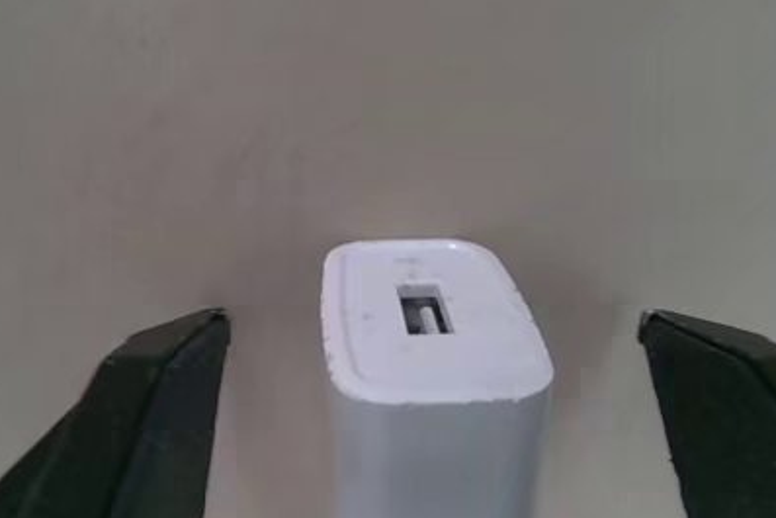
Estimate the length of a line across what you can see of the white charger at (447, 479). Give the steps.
True size ≈ 2.2 cm
Endpoints: (335, 481), (536, 478)
Apparent size = sqrt((536 - 335)^2 + (481 - 478)^2) = 201 px
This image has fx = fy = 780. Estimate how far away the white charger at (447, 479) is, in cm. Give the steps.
Distance from the camera = focal length * true size / apparent size = 780 * 2.2 / 201 = 8.5 cm
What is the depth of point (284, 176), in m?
0.101
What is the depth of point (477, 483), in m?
0.081
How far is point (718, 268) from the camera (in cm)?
11.1
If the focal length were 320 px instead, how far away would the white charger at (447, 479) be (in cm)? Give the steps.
Distance from the camera = focal length * true size / apparent size = 320 * 2.2 / 201 = 3.5 cm
